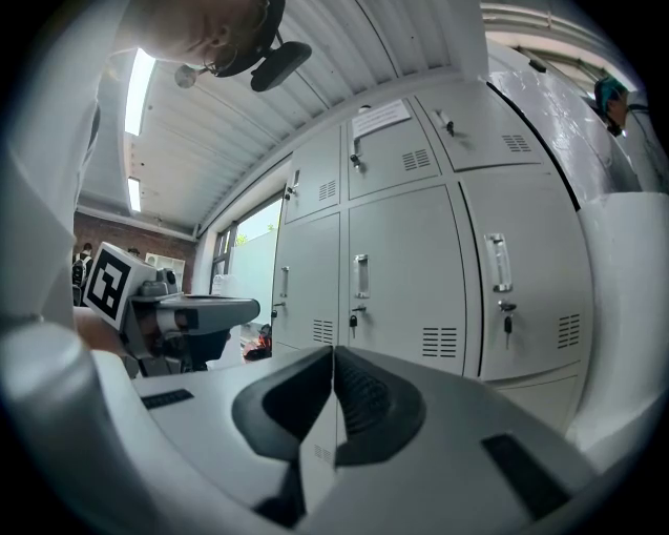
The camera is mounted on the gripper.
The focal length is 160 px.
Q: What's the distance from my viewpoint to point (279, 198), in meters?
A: about 2.133 meters
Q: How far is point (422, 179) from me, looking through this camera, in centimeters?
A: about 33.4 centimeters
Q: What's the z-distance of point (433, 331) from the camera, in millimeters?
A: about 274 millimeters
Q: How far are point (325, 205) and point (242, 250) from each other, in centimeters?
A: about 254.0 centimeters
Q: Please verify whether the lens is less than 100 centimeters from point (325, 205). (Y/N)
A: Y
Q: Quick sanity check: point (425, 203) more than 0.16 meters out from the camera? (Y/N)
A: Y
